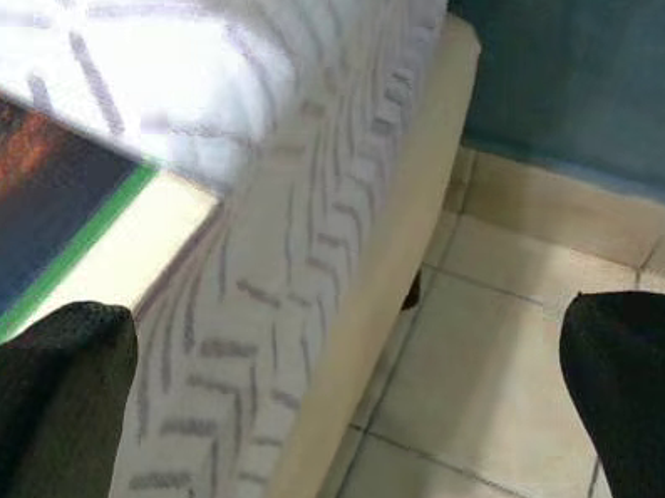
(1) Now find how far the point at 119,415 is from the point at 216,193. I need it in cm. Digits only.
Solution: 8.0
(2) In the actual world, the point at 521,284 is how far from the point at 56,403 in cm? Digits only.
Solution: 67.0
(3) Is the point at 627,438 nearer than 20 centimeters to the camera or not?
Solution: yes
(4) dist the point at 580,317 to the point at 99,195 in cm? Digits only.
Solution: 10.2
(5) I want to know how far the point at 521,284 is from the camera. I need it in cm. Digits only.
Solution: 70.0
